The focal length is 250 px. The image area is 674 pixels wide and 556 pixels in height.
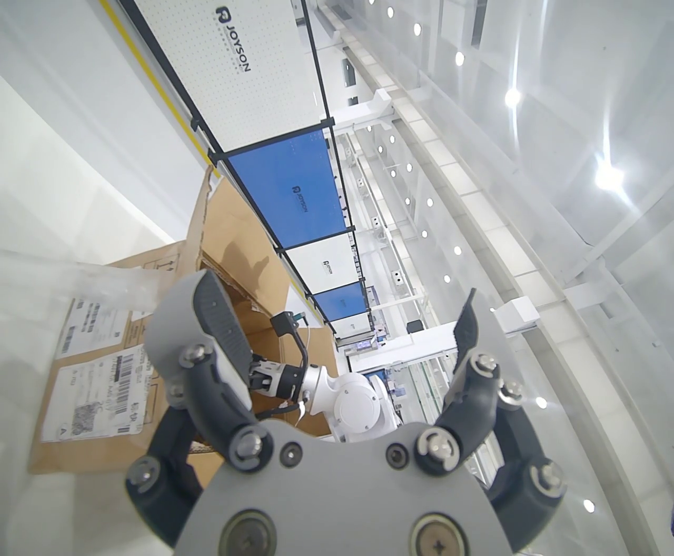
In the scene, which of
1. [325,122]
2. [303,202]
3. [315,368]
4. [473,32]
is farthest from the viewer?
[473,32]

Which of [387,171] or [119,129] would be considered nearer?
[119,129]

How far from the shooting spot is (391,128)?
7.140 metres

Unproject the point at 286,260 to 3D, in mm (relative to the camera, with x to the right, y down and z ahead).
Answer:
(-841, -257, 3673)

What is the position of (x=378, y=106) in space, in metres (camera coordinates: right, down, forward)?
(0.897, -4.480, 6.426)

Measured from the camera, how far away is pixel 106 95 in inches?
49.26

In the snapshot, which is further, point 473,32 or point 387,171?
point 387,171

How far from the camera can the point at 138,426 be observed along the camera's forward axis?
8.19 inches

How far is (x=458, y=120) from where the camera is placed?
17.751 feet

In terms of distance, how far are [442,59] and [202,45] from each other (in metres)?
5.612

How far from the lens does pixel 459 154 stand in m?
5.680

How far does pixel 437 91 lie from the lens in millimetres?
5641

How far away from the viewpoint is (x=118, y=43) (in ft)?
4.576

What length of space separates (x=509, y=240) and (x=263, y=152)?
4.855m

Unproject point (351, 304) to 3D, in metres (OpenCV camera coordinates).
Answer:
(0.156, 0.536, 5.059)

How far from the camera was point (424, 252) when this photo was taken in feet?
24.031

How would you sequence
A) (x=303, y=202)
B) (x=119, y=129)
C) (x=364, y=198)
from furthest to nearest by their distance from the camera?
(x=364, y=198)
(x=303, y=202)
(x=119, y=129)

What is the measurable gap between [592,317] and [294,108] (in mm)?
5546

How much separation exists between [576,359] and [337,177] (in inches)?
190.98

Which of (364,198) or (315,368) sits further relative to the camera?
(364,198)

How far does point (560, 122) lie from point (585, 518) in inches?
276.12

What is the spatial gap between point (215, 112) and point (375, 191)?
6.000 meters

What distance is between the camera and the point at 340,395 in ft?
1.292
